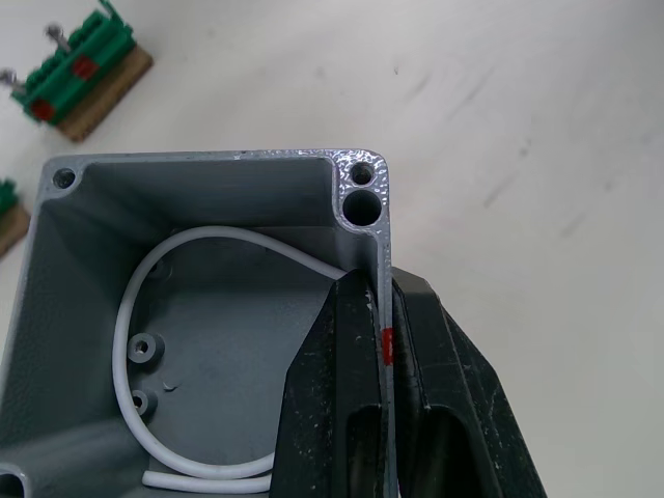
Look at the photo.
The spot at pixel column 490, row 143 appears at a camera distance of 5.2 in.
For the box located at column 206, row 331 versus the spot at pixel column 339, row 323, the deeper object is the box located at column 206, row 331.
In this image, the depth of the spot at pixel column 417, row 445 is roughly 2.4 in.
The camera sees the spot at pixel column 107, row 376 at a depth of 3.9 in.
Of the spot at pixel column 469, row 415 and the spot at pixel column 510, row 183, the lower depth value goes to the spot at pixel column 469, row 415.
